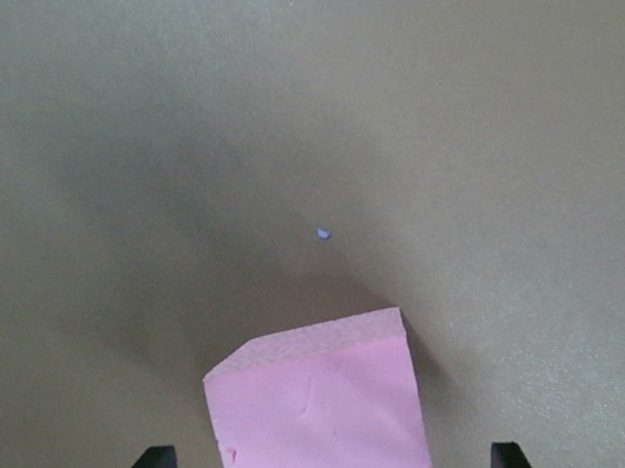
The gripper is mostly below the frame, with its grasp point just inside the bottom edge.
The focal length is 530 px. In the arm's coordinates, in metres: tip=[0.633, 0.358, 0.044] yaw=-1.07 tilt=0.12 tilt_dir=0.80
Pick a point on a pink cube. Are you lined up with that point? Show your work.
Pink cube: at (326, 465)
Going straight down, the gripper lands at: (335, 450)
Gap right in the picture ~ -0.002 m
Gap up in the picture ~ 0.001 m
Picture right, in the arm's axes = (cos(yaw), sin(yaw)) = (cos(-1.07), sin(-1.07)) = (0.480, -0.877)
Picture up, in the arm's axes = (-sin(yaw), cos(yaw)) = (0.877, 0.480)
Move = gap right * picture right + gap up * picture up = -0.002 * (0.480, -0.877) + 0.001 * (0.877, 0.480) = (0.000, 0.002) m
Target = tip + move = (0.633, 0.358) + (0.000, 0.002) = (0.633, 0.360) m
Length of the move = sqrt(0.000**2 + 0.002**2) = 0.002 m
Lined up (within 0.02 m)? 0.002 < 0.02, so yes
